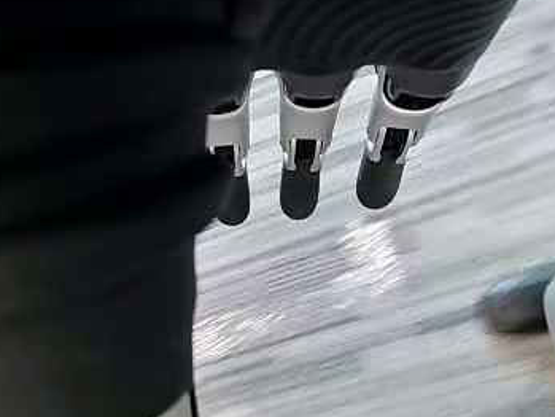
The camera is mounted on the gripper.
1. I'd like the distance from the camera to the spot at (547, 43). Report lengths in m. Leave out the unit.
0.614
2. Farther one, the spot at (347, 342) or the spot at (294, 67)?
spot at (347, 342)
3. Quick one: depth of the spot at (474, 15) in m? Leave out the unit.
0.090
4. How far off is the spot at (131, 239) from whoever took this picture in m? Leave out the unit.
0.059
